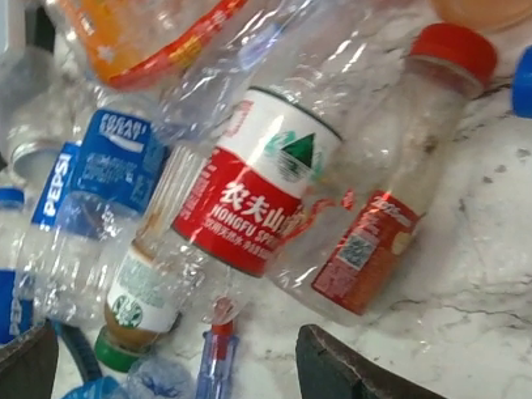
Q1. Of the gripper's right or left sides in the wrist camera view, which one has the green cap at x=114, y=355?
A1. Left

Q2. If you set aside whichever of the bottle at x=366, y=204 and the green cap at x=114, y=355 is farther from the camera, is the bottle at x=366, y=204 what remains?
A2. Yes

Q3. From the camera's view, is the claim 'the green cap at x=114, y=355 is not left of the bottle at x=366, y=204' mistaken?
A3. Yes

